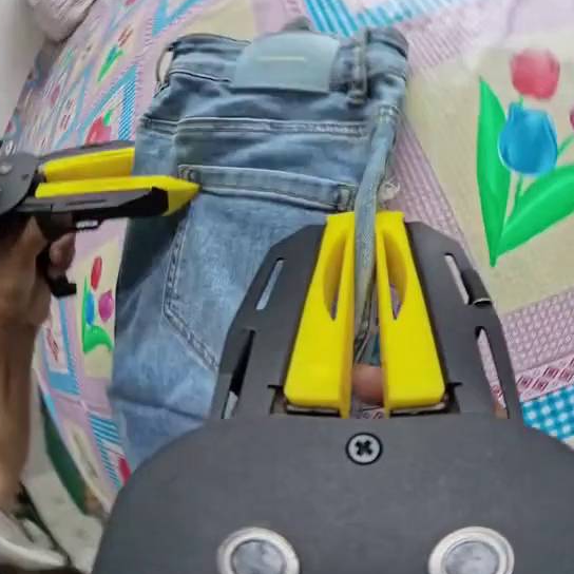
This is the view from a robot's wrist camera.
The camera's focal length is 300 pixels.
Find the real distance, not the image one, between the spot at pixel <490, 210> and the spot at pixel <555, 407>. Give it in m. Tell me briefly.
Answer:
Estimated: 0.13 m.
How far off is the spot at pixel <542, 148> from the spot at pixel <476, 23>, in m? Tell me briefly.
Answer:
It's about 0.12 m.
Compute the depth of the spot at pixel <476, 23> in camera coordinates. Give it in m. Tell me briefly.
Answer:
Maybe 0.13 m.
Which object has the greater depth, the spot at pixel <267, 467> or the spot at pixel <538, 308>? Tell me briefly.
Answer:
Probably the spot at pixel <538, 308>.
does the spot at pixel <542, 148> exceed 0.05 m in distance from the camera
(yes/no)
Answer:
Yes.
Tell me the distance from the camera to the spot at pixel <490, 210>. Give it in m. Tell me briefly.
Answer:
It's about 0.14 m away.
